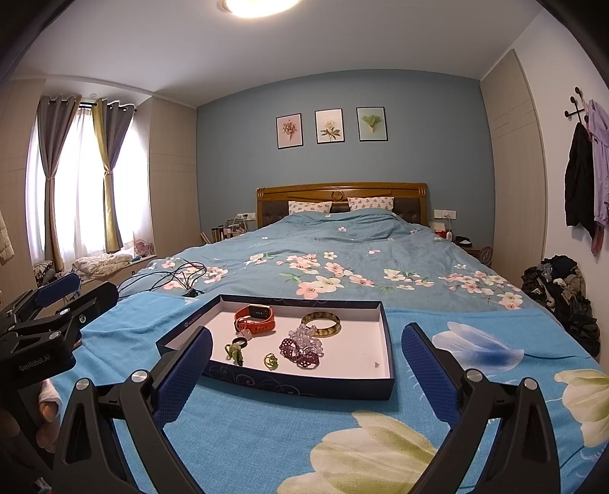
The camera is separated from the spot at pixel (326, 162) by 2.27 meters.
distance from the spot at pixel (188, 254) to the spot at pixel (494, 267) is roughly 2.83 meters
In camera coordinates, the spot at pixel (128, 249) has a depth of 2.09 meters.
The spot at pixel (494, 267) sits 1.93 meters from the camera.
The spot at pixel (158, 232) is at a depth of 2.22 meters.
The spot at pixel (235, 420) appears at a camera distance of 0.18 meters.
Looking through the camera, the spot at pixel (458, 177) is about 1.91 meters away.
